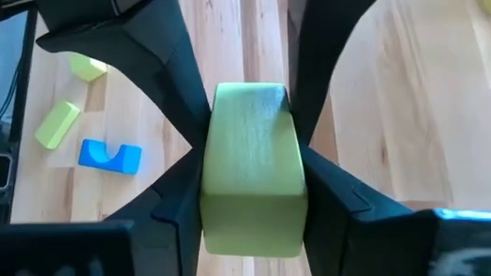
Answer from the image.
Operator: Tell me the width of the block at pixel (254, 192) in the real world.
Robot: Probably around 2.9 cm.
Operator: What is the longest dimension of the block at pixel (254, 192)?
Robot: 6.4 cm, roughly.
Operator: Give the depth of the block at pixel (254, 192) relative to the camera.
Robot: Around 8.0 cm.
